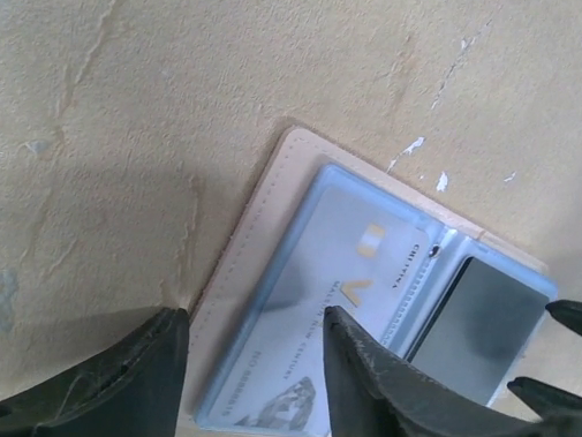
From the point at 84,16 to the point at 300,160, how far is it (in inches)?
2.74

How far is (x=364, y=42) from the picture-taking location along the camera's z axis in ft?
0.49

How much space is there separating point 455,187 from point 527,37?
0.06 metres

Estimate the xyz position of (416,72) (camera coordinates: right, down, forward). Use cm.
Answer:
(4.0, -4.7, 16.2)

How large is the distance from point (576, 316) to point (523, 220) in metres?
0.04

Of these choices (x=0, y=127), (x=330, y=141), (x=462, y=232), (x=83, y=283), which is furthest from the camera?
(x=462, y=232)

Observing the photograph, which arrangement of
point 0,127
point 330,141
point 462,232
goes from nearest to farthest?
point 0,127
point 330,141
point 462,232

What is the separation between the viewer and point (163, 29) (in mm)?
122

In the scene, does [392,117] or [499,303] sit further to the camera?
[499,303]

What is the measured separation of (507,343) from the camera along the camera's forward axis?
217 mm

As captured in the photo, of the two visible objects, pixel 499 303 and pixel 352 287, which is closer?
pixel 352 287

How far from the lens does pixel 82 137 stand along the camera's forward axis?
0.396 ft

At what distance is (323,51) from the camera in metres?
0.14

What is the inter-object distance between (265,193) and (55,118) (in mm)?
61

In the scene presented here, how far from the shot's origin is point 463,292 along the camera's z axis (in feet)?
0.64

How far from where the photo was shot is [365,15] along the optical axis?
5.78 inches

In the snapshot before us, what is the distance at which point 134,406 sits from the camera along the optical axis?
87mm

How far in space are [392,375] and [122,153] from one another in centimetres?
8.5

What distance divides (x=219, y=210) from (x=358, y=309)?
67mm

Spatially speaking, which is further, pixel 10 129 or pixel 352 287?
pixel 352 287

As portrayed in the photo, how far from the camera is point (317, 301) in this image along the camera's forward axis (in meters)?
0.17

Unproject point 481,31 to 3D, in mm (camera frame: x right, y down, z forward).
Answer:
(64, -63, 169)

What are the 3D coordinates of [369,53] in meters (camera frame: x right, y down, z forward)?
(0.024, -0.050, 0.151)
